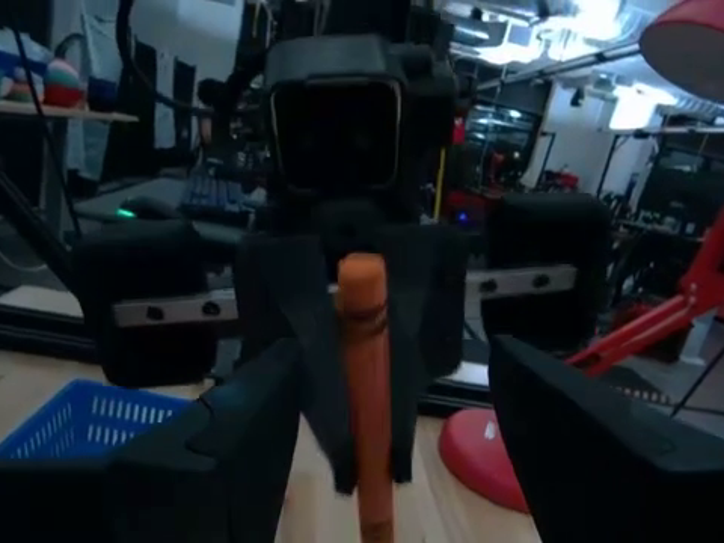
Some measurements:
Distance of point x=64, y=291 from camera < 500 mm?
Nope
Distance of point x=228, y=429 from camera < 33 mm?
Nope
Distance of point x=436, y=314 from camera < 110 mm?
Nope
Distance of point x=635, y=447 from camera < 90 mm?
Yep
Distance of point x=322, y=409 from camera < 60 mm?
Nope
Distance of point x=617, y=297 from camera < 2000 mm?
Nope
